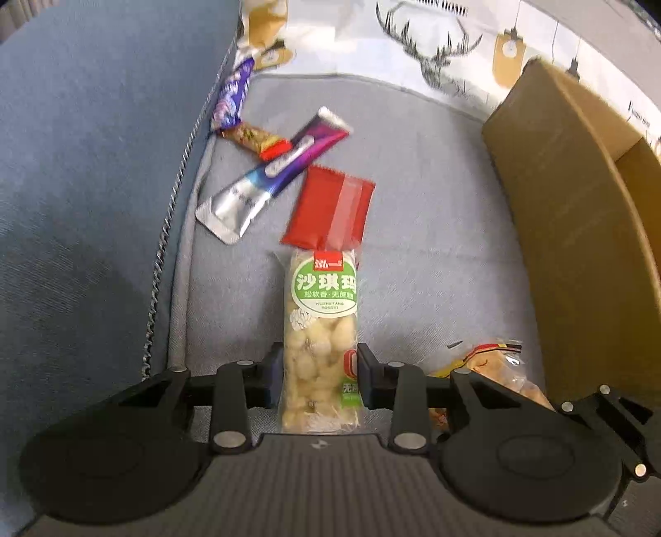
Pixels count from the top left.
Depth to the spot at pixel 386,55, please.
Approximately 34.3 cm.

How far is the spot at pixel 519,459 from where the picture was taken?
Approximately 4.7 cm.

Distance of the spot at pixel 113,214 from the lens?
Approximately 10.8 cm.

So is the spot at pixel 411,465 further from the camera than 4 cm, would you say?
Yes.

